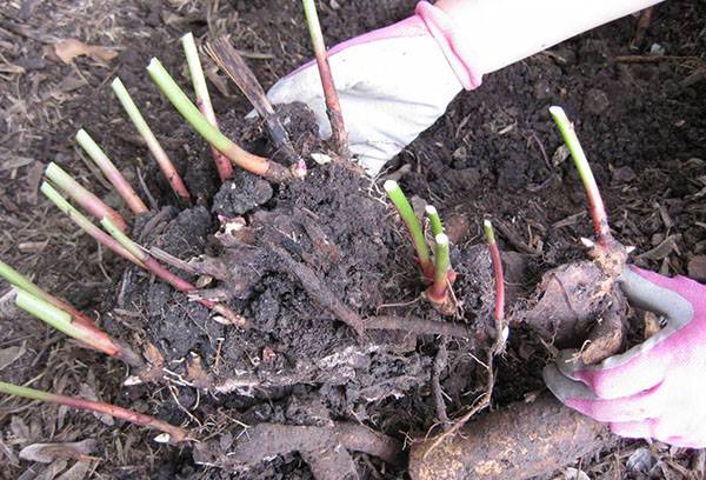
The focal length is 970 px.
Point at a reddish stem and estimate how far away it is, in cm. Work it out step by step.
Pixel: (121, 414)
Edge pixels: (50, 394), (187, 434)
Size in pixels = √((187 − 50)² + (434 − 394)²) = 143 px
Real size ≈ 10.1 cm
Depth = focal length × real size ÷ size in pixels = 970 × 10.1 ÷ 143 = 68.5 cm
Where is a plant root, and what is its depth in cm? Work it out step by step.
Pixel: (307, 444)
Edge pixels: (194, 451), (401, 448)
Size in pixels = √((401 − 194)² + (451 − 448)²) = 207 px
Real size ≈ 15.3 cm
Depth = focal length × real size ÷ size in pixels = 970 × 15.3 ÷ 207 = 71.7 cm
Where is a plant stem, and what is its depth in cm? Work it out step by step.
Pixel: (204, 101)
Edge pixels: (186, 34), (226, 179)
Size in pixels = √((226 − 186)² + (179 − 34)²) = 150 px
Real size ≈ 10.8 cm
Depth = focal length × real size ÷ size in pixels = 970 × 10.8 ÷ 150 = 69.8 cm
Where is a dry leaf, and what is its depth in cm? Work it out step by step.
Pixel: (58, 451)
Edge pixels: (20, 455), (97, 445)
Size in pixels = √((97 − 20)² + (455 − 445)²) = 78 px
Real size ≈ 6.0 cm
Depth = focal length × real size ÷ size in pixels = 970 × 6.0 ÷ 78 = 74.6 cm
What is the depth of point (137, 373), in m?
0.690
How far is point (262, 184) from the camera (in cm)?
67.7
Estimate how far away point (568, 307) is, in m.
0.701
